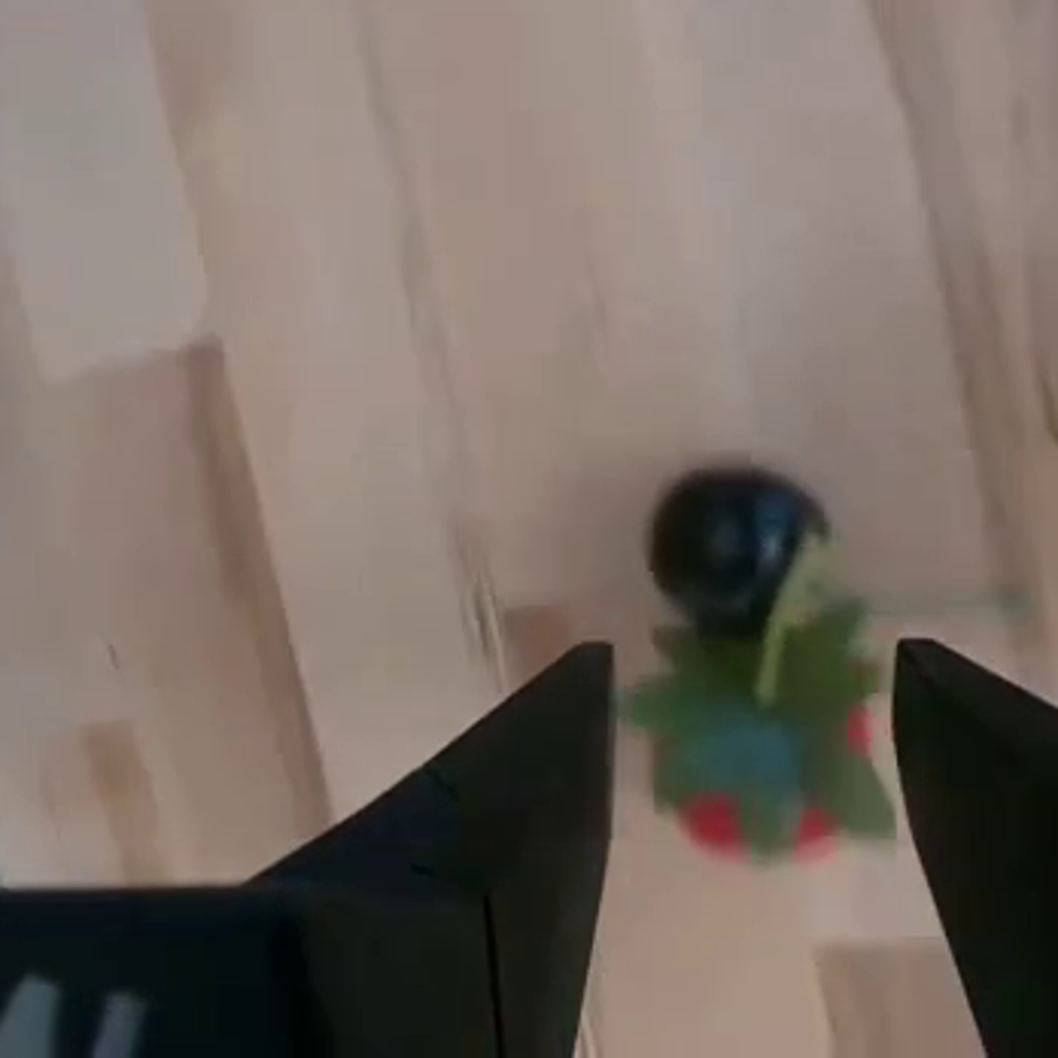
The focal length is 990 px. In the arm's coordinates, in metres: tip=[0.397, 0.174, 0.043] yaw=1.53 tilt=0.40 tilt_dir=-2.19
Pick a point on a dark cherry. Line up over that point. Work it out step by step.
Dark cherry: pixel (737, 515)
Going straight down, the gripper lands at: (836, 597)
Offset right in the image: about -0.014 m
Offset up in the image: about 0.013 m
Image right, in the arm's axes = (cos(yaw), sin(yaw)) = (cos(1.53), sin(1.53)) = (0.041, 0.999)
Image up, in the arm's axes = (-sin(yaw), cos(yaw)) = (-0.999, 0.041)
Move = offset right * image right + offset up * image up = -0.014 * (0.041, 0.999) + 0.013 * (-0.999, 0.041) = (-0.014, -0.013) m
Target = tip + move = (0.397, 0.174) + (-0.014, -0.013) = (0.383, 0.161) m
Distance to move = sqrt((-0.014)^2 + (-0.013)^2) = 0.019 m
Lined up already (within 0.02 m)? 0.019 < 0.02, so yes
